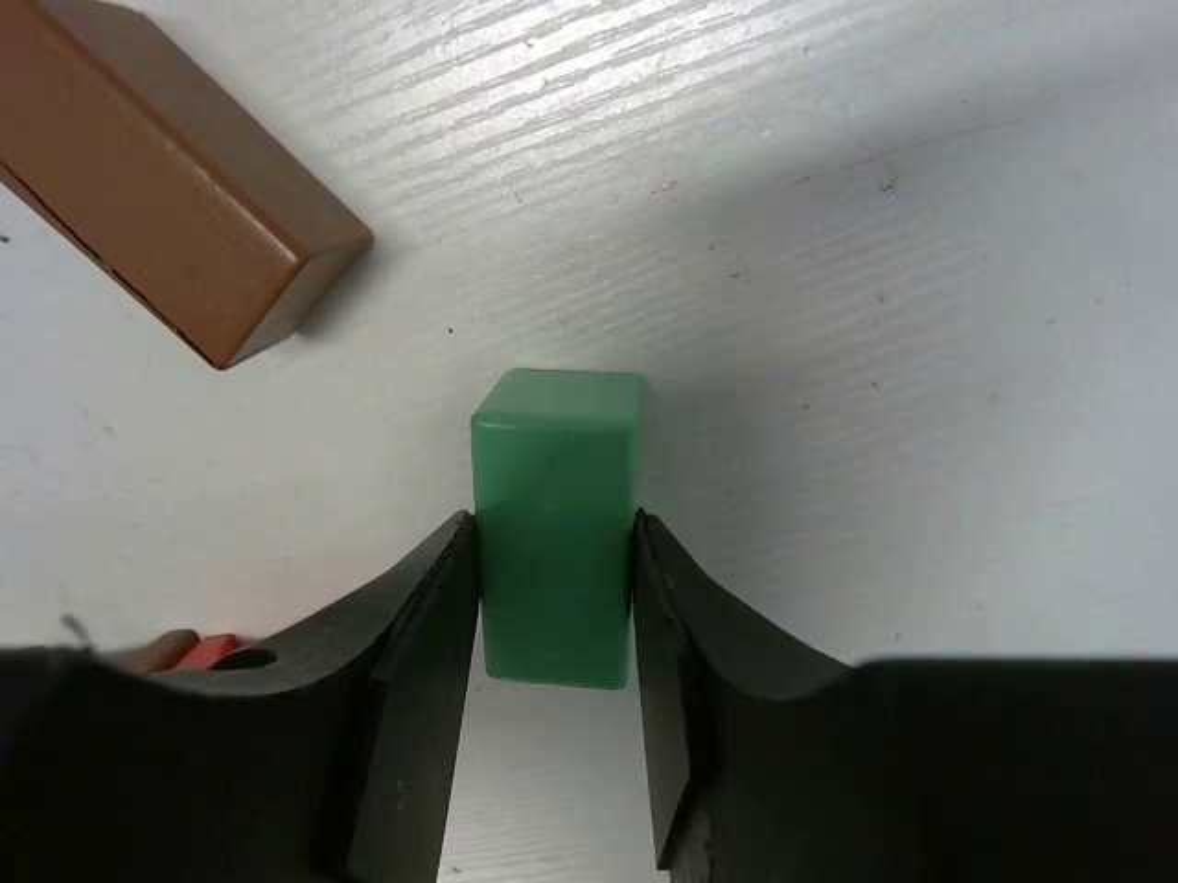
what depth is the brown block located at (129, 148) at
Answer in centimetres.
11.5 cm
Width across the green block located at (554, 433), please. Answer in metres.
0.028 m
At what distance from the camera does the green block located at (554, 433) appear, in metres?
0.127 m
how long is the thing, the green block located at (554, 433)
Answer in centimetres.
6.3 cm
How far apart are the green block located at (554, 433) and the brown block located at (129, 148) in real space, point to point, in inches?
3.3 in
